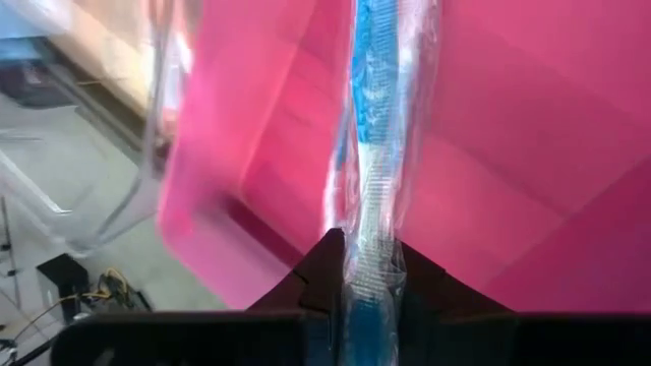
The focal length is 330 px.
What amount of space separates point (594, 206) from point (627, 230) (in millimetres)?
16

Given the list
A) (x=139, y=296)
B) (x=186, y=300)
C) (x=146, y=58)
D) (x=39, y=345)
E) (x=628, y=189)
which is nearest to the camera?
(x=628, y=189)

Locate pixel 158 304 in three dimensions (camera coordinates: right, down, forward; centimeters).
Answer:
(-116.1, 80.8, 223.0)

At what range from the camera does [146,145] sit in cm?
26.3

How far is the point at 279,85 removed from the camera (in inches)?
7.91

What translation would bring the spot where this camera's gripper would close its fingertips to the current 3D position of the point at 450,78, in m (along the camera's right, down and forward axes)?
(0.048, -0.071, 0.048)

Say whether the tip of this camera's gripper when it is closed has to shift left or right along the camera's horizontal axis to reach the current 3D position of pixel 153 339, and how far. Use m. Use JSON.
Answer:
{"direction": "left", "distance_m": 0.029}

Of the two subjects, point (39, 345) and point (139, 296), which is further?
point (39, 345)

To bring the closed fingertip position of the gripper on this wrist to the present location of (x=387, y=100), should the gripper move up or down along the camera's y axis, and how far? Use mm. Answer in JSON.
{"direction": "up", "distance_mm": 40}

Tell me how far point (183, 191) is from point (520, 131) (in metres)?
0.19

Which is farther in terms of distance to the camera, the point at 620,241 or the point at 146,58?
the point at 146,58

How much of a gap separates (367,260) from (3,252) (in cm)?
427.2

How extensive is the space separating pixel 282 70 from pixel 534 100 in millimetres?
132

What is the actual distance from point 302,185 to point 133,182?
0.14 metres

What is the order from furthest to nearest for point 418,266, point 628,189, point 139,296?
point 139,296, point 628,189, point 418,266

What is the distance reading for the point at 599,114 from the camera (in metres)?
0.14

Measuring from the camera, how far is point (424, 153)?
0.577ft

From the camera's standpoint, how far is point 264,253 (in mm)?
232

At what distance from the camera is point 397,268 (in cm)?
7.9

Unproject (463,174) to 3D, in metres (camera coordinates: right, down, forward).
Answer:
(0.070, -0.006, 0.171)

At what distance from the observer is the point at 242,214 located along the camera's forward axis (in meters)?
0.25

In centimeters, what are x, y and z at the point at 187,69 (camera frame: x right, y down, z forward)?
(-9.2, -7.6, 21.3)

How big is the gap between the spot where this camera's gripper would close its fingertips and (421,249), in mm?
100

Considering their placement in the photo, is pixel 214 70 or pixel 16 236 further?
pixel 16 236

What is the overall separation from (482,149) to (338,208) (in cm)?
8.1

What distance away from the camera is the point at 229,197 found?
0.24 m

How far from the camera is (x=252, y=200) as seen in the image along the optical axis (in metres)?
0.25
